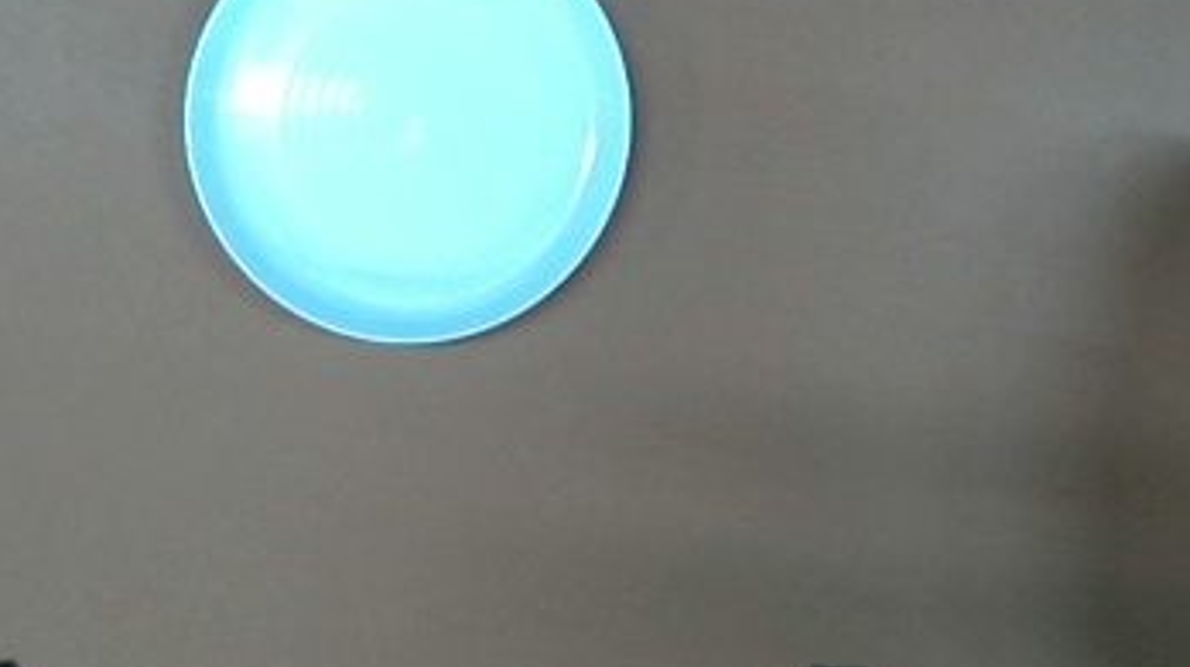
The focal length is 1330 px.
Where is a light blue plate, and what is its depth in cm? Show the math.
Location: (405, 124)
Opposite edges: (186, 119), (630, 119)
Size in pixels = 630 − 186 = 444 px
Actual size ≈ 18.5 cm
Depth = focal length × actual size ÷ size in pixels = 1330 × 18.5 ÷ 444 = 55.4 cm
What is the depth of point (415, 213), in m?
0.566
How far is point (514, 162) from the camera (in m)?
0.564
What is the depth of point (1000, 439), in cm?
57.7
